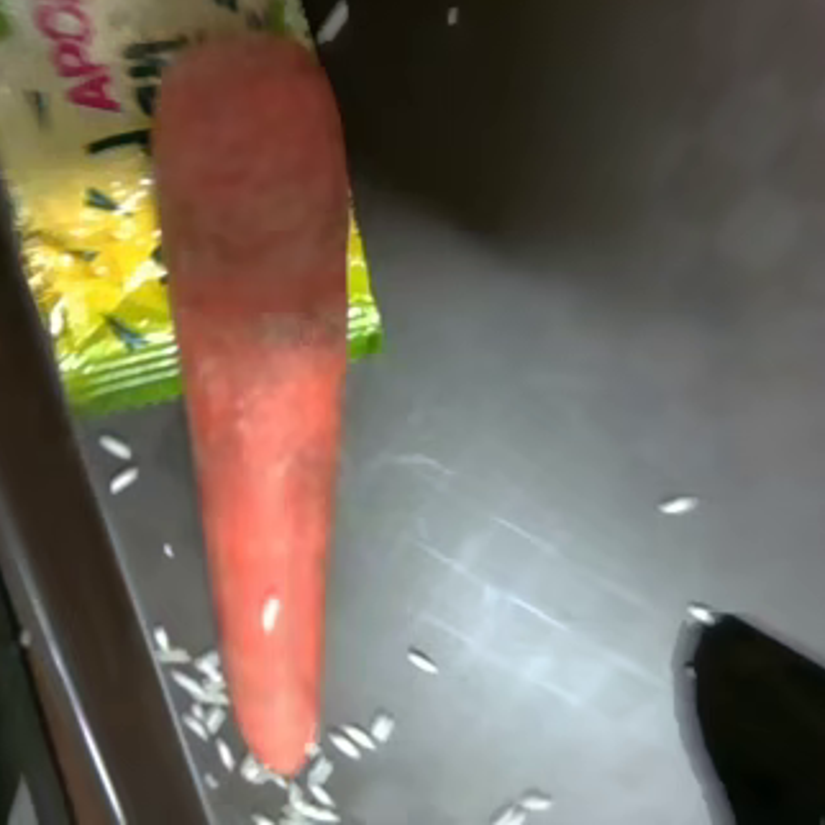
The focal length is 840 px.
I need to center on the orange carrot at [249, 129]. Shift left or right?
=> Left!
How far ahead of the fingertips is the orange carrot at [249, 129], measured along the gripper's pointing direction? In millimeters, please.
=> Roughly 43 mm.
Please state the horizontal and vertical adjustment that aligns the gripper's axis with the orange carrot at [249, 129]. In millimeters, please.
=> Left 10 mm, then up 52 mm.
